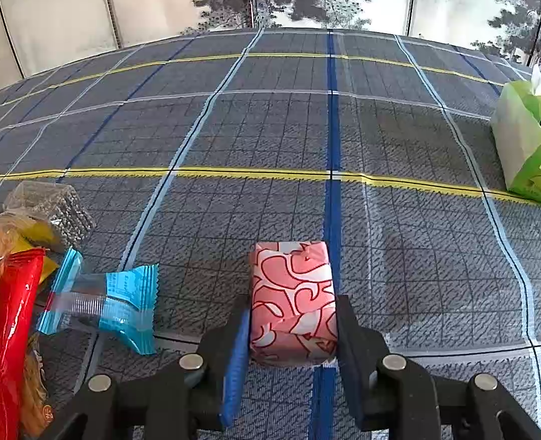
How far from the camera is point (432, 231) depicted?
14.9cm

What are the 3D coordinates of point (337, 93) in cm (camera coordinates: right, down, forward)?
(5.8, -11.3, 25.3)

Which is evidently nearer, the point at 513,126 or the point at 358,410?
the point at 358,410

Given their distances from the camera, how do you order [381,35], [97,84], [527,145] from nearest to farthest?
[527,145]
[97,84]
[381,35]

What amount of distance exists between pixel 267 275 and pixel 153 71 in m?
0.33

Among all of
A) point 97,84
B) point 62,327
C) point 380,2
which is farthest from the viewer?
point 380,2

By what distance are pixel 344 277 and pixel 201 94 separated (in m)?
0.22

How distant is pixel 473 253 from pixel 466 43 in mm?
1019

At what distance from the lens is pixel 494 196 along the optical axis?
162 mm

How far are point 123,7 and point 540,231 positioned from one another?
114.5cm

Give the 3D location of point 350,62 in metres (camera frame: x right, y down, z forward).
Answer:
(0.087, -0.178, 0.306)

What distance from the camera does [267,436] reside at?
0.09 metres

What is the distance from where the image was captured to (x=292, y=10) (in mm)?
749

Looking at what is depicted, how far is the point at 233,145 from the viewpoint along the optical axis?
0.680 feet

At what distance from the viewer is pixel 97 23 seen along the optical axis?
0.79 meters

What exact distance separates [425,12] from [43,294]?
1088 millimetres

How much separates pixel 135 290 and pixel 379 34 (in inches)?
18.31

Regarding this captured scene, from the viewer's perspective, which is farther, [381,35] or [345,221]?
[381,35]

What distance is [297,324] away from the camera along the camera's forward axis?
3.95 inches

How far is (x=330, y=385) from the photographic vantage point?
0.10 m

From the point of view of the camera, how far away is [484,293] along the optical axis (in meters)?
0.12

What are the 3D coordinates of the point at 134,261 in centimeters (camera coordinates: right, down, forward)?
(-7.2, 2.1, 15.0)

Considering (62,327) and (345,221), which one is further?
(345,221)
